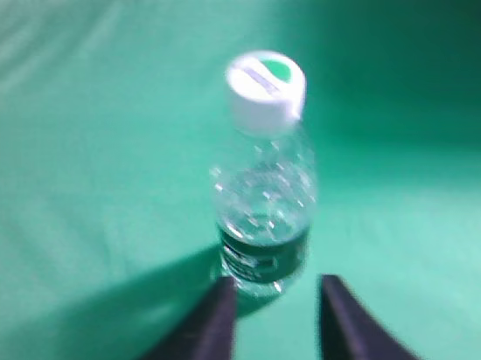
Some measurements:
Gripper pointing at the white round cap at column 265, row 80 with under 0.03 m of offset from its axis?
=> No.
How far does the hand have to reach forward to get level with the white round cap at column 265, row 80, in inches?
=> 3.2
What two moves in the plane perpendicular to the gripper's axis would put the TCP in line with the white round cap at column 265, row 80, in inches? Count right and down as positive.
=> -0.2, -2.1
